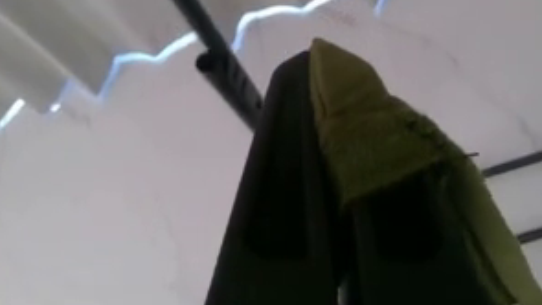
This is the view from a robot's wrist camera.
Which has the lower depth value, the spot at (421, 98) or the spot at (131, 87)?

spot at (421, 98)

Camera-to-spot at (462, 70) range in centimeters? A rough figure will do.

131

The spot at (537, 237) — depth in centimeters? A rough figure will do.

112

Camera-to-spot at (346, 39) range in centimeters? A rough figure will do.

141

